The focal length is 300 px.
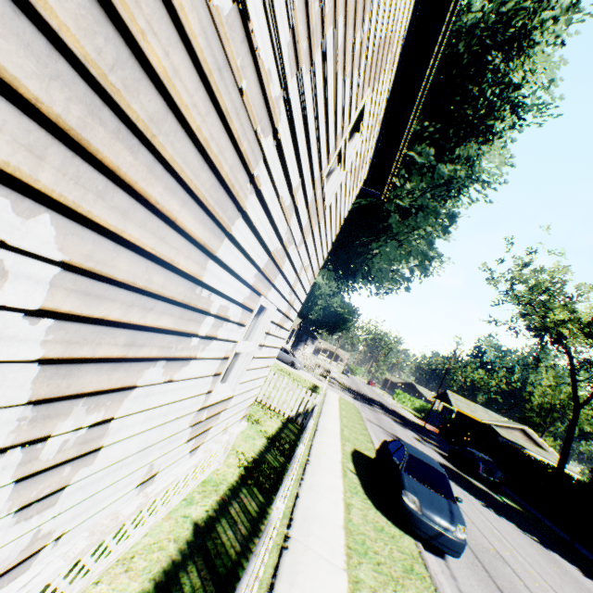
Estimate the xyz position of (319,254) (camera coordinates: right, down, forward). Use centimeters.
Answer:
(49, -91, 638)

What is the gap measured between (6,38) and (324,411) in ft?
60.1

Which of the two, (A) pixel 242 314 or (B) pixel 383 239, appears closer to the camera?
(A) pixel 242 314

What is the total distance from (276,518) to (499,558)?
9994 millimetres

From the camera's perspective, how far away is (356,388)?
160 feet

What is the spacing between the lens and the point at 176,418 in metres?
3.16

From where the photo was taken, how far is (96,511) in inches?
97.7

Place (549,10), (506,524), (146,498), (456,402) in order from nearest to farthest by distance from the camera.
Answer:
(146,498), (549,10), (506,524), (456,402)

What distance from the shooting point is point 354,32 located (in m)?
3.10

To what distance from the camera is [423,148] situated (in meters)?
12.9

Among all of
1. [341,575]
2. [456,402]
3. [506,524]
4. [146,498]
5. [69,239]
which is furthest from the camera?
[456,402]

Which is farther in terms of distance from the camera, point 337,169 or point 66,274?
point 337,169

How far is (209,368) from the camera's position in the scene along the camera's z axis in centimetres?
342

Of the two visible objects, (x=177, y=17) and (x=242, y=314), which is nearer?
(x=177, y=17)

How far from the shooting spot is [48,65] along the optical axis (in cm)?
98

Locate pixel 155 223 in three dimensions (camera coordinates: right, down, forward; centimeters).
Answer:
(-81, -42, 170)

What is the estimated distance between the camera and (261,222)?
302 cm

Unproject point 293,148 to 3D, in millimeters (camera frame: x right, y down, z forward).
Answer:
(-32, -1469, 2947)

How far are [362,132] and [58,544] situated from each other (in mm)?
6336

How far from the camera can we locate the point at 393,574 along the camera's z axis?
5594mm

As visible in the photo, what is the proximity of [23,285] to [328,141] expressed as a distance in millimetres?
3596

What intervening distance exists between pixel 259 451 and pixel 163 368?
22.5 feet

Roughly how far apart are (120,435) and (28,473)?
2.32ft
